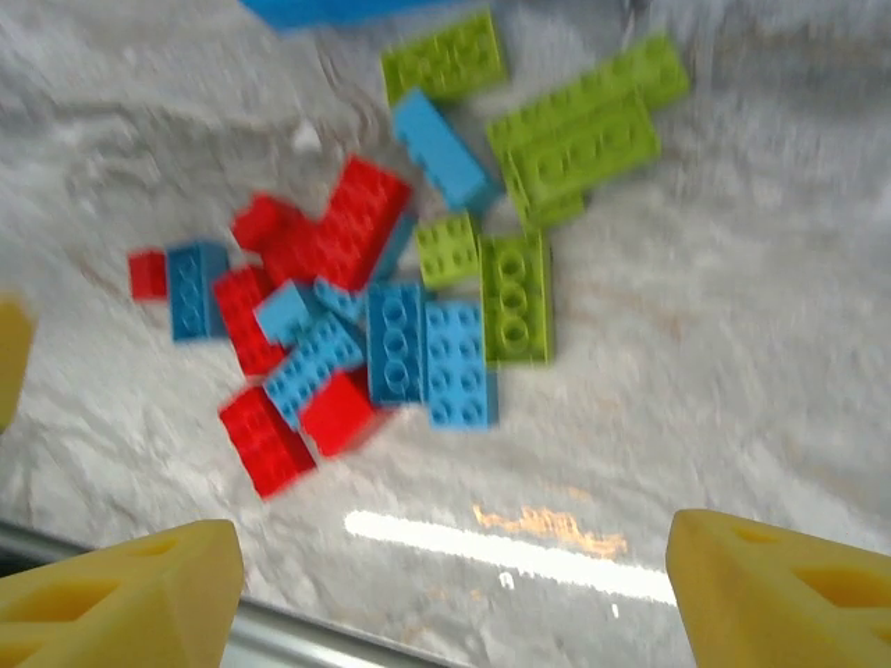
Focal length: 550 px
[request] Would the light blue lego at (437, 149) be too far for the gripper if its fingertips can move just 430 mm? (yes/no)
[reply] No.
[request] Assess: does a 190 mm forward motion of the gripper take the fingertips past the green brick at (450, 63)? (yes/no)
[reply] No.
